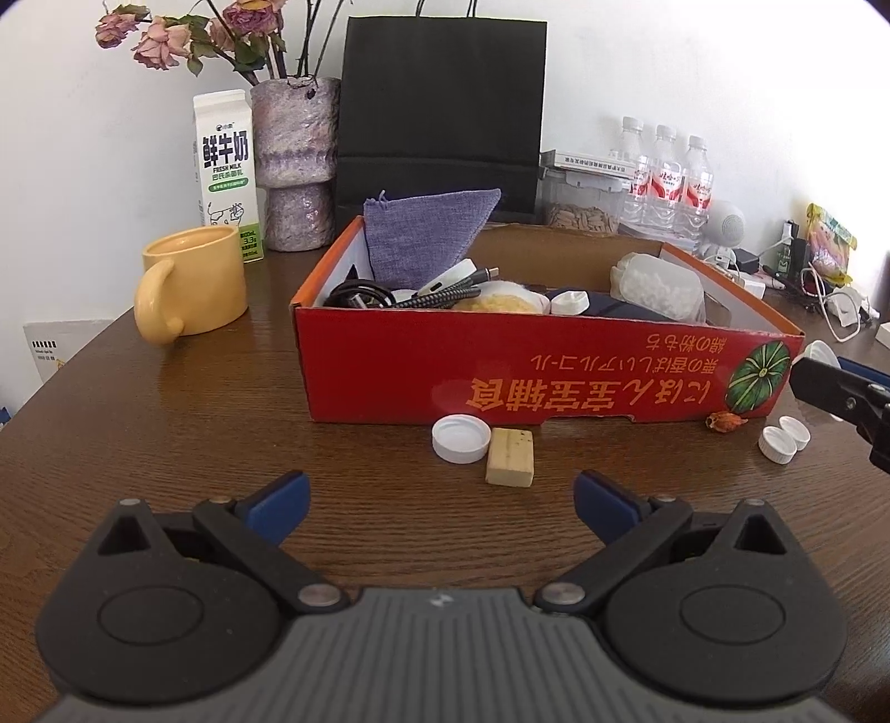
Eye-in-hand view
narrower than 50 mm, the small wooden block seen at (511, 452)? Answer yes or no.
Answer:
Yes
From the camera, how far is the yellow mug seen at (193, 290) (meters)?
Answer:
~0.29 m
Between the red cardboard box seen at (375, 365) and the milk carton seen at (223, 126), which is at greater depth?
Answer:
The milk carton
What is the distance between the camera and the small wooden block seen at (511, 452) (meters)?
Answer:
~0.20 m
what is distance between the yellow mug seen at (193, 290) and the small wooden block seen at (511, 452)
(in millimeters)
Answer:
~278 mm
